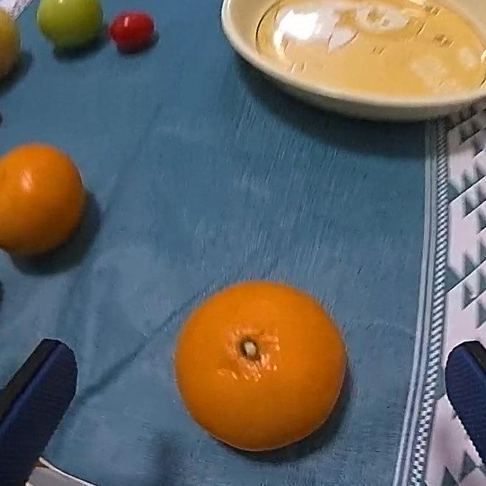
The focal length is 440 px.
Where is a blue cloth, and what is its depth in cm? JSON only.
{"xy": [215, 181], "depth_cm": 22.7}
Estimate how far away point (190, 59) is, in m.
0.287
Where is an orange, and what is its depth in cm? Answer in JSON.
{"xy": [259, 356], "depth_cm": 13.4}
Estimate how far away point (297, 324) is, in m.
0.141
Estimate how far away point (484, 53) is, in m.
0.252
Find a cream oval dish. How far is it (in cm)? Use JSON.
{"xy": [362, 30], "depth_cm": 27.8}
